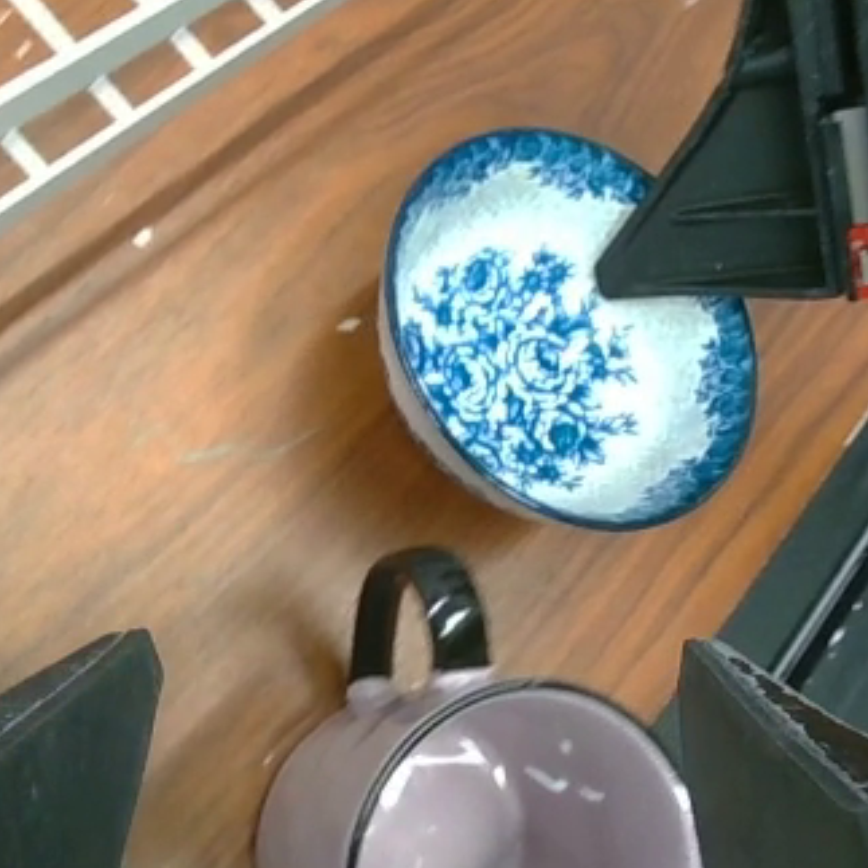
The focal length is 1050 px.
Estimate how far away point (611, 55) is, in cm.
39.0
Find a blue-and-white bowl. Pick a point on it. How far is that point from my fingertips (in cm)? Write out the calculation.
Where the fingertips would meet: pixel (413, 663), depth: about 14.8 cm
Blue-and-white bowl: pixel (595, 412), depth: about 32.3 cm
Ahead = object depth - fingertip depth = 32.3 - 14.8 = 17.5 cm
Right of the fingertips: about 4.6 cm
Down from the fingertips: about -4.8 cm
Total distance = sqrt(ahead^2 + right^2 + down^2) = sqrt(17.5^2 + 4.6^2 + (-4.8)^2) = 18.7 cm
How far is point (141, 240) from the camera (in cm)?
30.1
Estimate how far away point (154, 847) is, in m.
0.272
